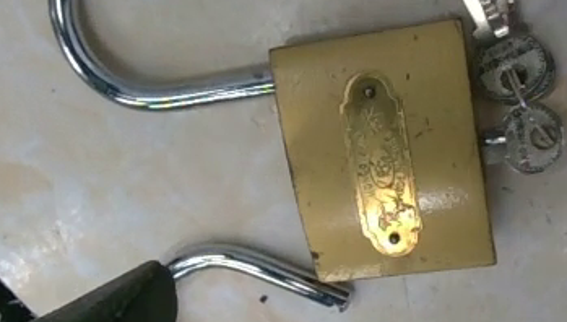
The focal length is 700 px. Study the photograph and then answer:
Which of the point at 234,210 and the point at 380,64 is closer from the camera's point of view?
the point at 380,64

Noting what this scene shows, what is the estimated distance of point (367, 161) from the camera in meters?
0.177

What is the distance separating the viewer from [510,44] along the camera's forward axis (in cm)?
17.6

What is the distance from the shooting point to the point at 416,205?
0.176 metres

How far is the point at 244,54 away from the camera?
0.198 m

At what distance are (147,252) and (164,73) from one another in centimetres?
5.7

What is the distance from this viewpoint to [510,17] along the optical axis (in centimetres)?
17.5

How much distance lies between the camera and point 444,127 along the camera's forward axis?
0.171m

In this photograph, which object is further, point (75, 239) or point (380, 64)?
point (75, 239)

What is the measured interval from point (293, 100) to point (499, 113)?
5.5 centimetres

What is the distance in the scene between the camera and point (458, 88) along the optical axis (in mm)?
169

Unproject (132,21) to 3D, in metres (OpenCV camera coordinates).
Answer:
(-0.040, -0.038, 0.204)

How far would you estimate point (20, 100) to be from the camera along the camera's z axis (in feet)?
0.725

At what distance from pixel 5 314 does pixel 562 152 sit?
0.186 meters

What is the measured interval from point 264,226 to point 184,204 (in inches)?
0.98

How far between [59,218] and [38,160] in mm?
19

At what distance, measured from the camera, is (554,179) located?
0.185 metres

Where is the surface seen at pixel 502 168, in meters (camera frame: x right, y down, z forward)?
(0.061, 0.002, 0.188)

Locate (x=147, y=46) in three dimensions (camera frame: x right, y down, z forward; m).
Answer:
(-0.037, -0.032, 0.205)

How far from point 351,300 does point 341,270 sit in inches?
1.12
